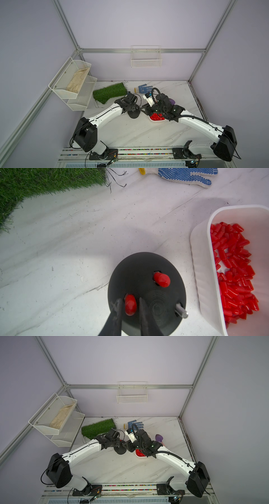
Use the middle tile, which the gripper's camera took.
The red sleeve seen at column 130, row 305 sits 0.7cm from the gripper's fingertips.
